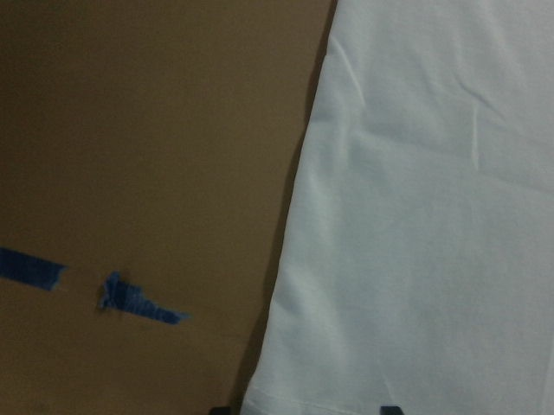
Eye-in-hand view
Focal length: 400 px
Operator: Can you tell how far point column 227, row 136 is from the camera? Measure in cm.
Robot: 16.9 centimetres
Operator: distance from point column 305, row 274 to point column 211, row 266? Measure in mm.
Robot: 39 millimetres
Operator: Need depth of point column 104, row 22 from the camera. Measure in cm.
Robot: 16.3 centimetres
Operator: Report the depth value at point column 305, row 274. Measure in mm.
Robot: 170 millimetres
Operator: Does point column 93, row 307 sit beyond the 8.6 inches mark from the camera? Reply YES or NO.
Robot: NO
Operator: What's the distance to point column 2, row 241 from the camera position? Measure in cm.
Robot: 14.7 centimetres
